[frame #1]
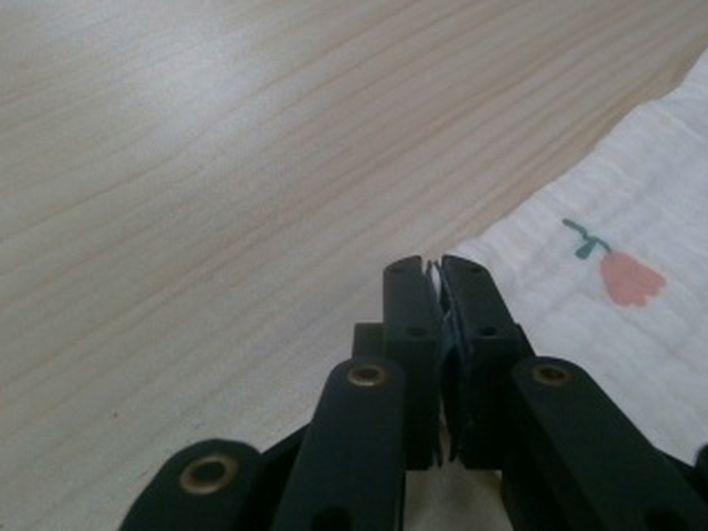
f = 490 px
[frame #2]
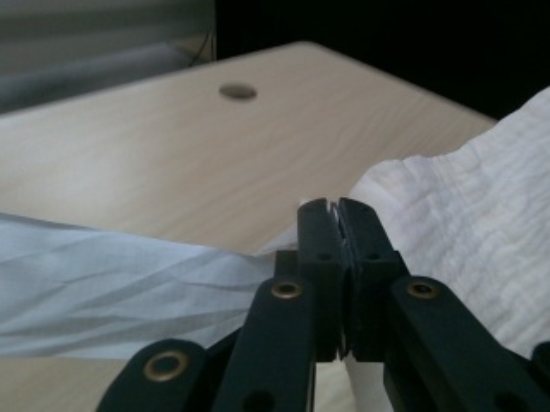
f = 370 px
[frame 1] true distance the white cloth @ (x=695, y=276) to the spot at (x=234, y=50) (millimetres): 157
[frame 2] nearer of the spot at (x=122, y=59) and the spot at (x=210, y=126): spot at (x=210, y=126)
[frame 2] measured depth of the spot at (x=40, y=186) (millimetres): 312
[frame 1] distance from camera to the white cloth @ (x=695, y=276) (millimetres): 122
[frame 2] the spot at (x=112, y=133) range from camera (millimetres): 381
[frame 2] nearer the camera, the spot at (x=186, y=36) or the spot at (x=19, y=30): spot at (x=19, y=30)
